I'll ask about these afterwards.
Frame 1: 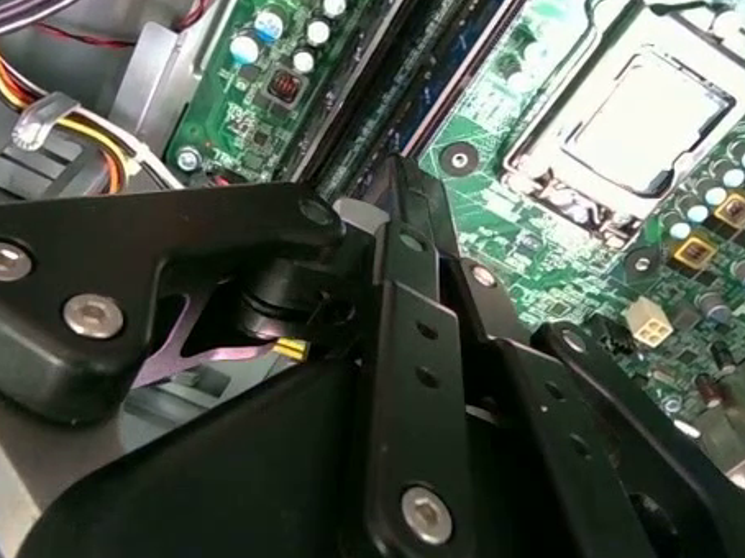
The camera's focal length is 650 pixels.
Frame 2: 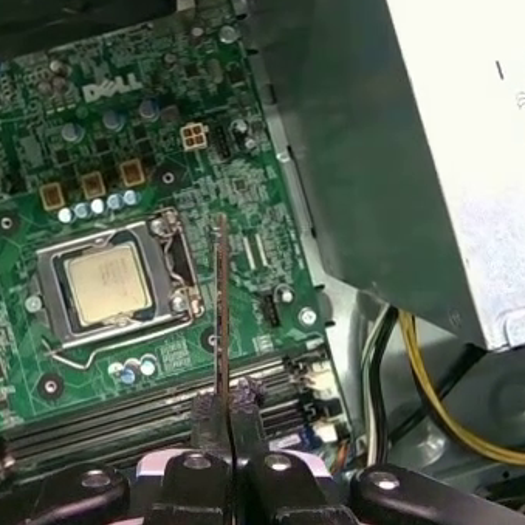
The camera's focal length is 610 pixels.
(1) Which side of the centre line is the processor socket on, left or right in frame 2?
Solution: left
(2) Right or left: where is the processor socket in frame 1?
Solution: right
